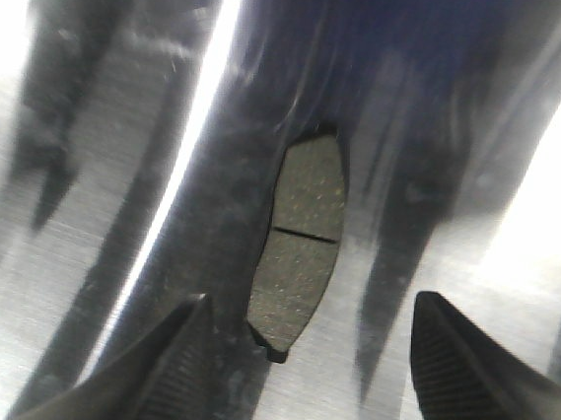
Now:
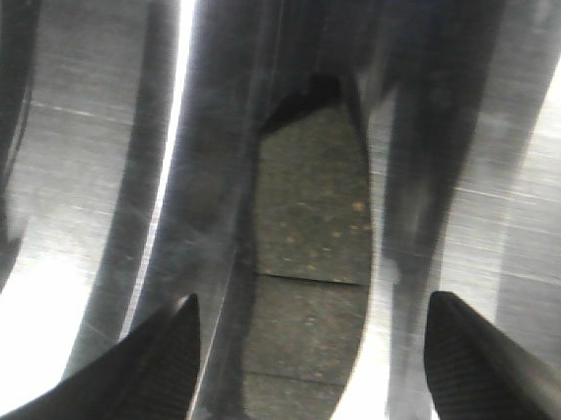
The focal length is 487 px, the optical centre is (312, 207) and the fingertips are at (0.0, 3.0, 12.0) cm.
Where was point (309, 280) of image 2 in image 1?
[302, 234]
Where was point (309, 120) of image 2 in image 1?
[317, 140]
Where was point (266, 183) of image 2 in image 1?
[286, 172]
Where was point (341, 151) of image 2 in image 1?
[332, 160]
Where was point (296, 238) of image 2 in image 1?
[298, 206]
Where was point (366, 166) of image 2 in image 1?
[346, 173]
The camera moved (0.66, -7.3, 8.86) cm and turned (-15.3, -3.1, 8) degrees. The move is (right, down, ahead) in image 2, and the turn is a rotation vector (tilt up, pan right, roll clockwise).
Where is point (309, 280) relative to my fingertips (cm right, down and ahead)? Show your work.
In image 1: (302, 234)
Lens distortion: small
With the camera's turn undone = (302, 234) rotated by (15.3, 3.1, -8) degrees = (323, 102)
Disparity in y = 102 - 280 = -178 px
Pixels from centre = 102 - 207 = -105 px
Depth = (focal length * move down - pixels from centre * move ahead) / disparity = (487 * (-7.3) - (-105) * 8.86) / (-178) = (-3555.1 - (-930.3)) / (-178) = -2624.8 / (-178) = 14.7 cm
Right of the camera = (x - centre x) * depth / focal length = (309 - 312) * 14.7 / 487 = -0.1 cm
Down from the camera = (y - centre y) * depth / focal length = (280 - 207) * 14.7 / 487 = 2.2 cm
From the fingertips = (right, down, depth) - fingertips = (-0.1, 2.2, 14.7) - (0.0, 3.0, 12.0) = (-0.1, -0.8, 2.7) cm
Between the fingers? no
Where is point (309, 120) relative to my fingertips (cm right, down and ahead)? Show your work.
In image 1: (317, 140)
Lens distortion: small
With the camera's turn undone = (317, 140) rotated by (15.3, 3.1, -8) degrees = (325, -3)
Disparity in y = -3 - 120 = -123 px
Pixels from centre = -3 - 207 = -210 px
Depth = (focal length * move down - pixels from centre * move ahead) / disparity = (487 * (-7.3) - (-210) * 8.86) / (-123) = (-3555.1 - (-1860.6)) / (-123) = -1694.5 / (-123) = 13.8 cm
Right of the camera = (x - centre x) * depth / focal length = (309 - 312) * 13.8 / 487 = -0.1 cm
Down from the camera = (y - centre y) * depth / focal length = (120 - 207) * 13.8 / 487 = -2.5 cm
From the fingertips = (right, down, depth) - fingertips = (-0.1, -2.5, 13.8) - (0.0, 3.0, 12.0) = (-0.1, -5.5, 1.8) cm
Between the fingers? no
